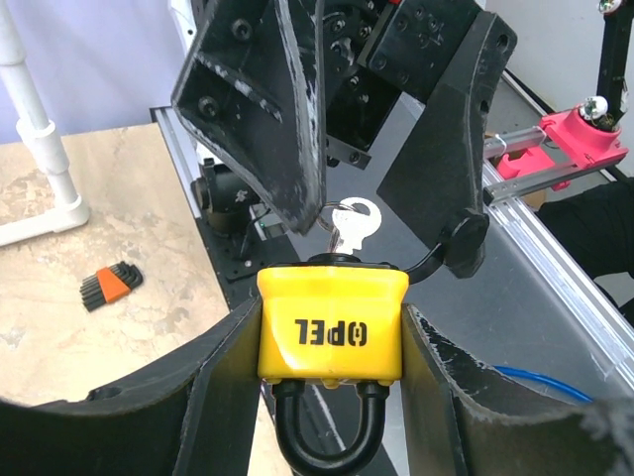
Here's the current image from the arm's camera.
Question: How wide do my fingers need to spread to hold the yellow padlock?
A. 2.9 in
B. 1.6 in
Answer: B.

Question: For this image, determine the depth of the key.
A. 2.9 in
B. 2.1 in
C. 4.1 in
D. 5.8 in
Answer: D.

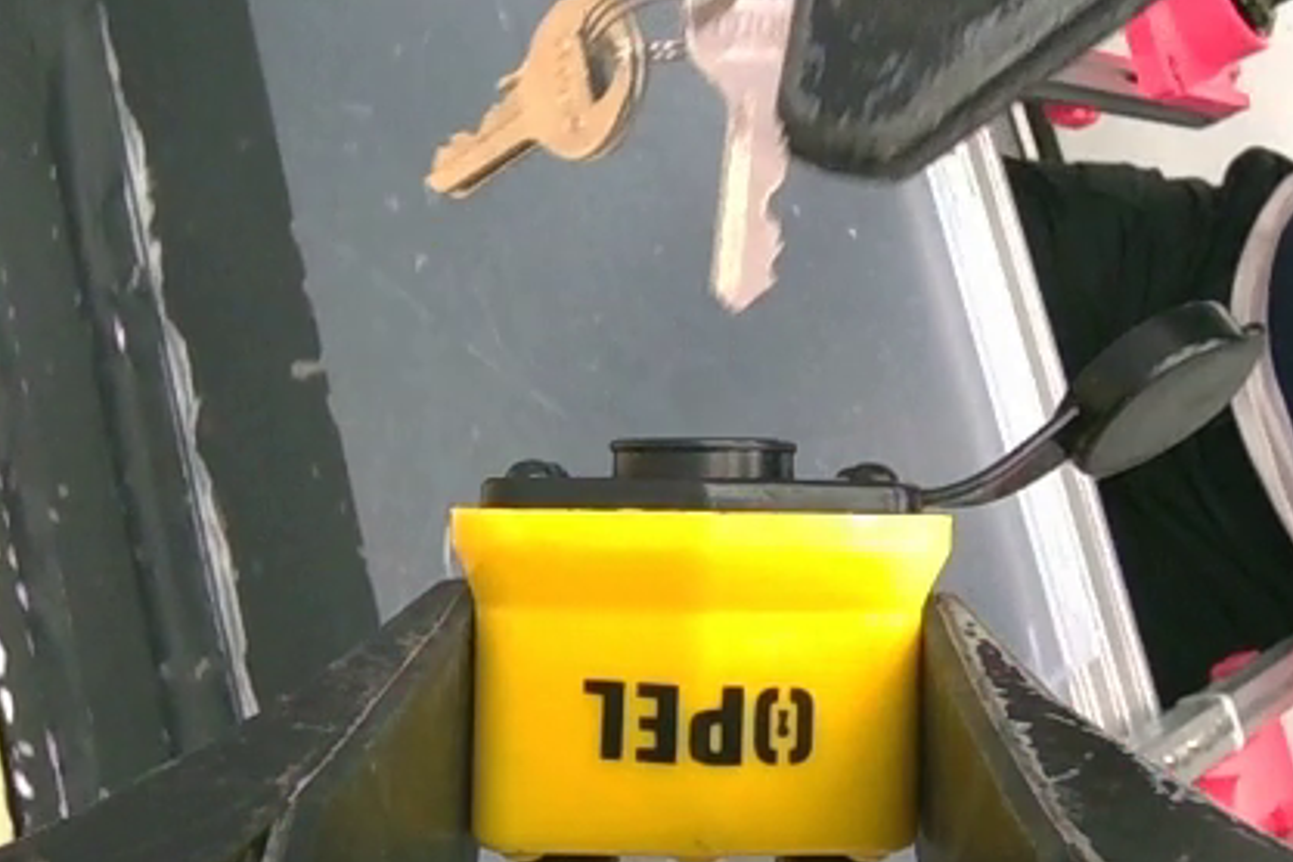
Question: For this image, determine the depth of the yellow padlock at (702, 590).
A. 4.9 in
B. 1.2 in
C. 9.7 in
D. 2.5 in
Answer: A.

